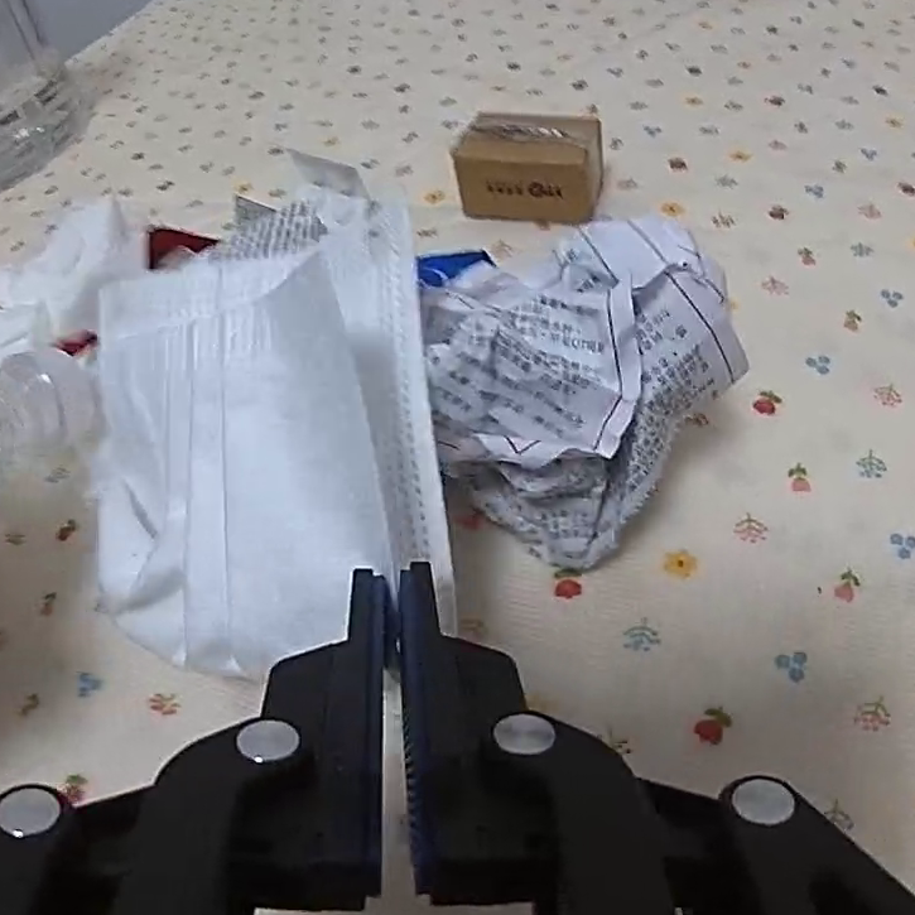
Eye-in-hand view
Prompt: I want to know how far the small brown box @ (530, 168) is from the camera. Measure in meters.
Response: 0.244 meters

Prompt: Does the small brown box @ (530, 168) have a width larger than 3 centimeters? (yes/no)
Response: Yes

